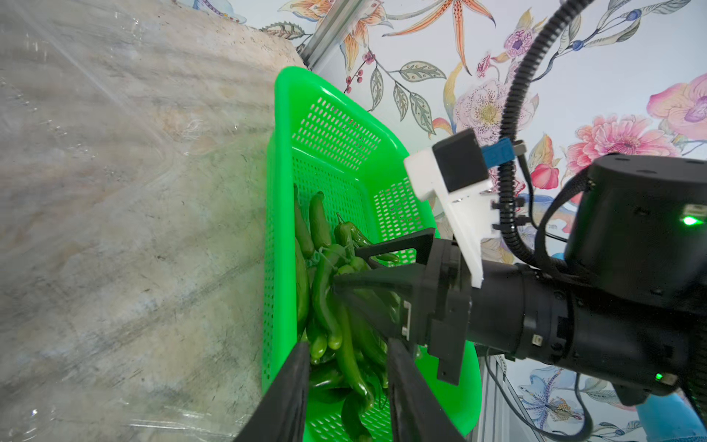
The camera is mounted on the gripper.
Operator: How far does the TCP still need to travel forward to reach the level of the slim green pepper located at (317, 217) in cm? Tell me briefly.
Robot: 19.8cm from the fingertips.
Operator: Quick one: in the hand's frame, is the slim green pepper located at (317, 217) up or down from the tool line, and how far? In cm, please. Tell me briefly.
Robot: Move 4.6cm down.
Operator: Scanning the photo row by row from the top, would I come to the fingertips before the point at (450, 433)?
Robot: Yes.
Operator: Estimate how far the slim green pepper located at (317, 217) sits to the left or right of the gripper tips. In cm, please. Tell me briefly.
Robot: Should be 3.8cm to the left.
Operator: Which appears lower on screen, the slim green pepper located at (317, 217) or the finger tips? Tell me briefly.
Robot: In the image, the finger tips appear lower than the slim green pepper located at (317, 217).
